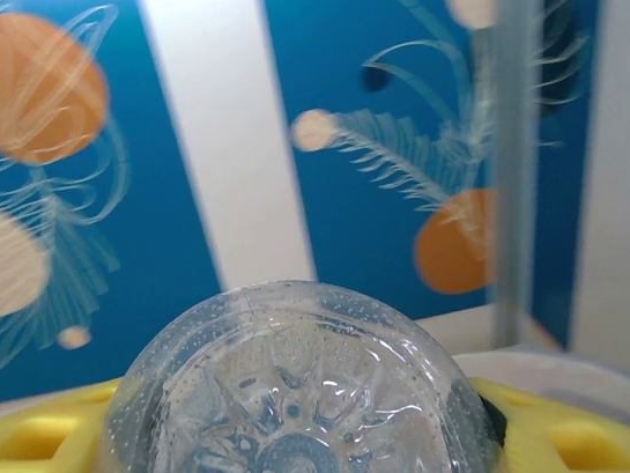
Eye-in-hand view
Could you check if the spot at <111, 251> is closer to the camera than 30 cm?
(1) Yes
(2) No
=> 2
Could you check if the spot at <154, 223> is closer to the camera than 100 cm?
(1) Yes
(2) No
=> 1
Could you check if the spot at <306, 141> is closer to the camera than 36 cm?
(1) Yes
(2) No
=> 2
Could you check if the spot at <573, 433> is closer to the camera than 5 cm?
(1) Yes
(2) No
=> 2
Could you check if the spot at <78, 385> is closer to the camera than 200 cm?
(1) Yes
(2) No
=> 1
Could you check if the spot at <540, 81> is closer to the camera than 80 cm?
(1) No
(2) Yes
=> 2
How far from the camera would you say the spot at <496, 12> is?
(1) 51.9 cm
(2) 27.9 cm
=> 1
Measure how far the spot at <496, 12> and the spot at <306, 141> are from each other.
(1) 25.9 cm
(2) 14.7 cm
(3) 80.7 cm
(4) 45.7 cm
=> 1
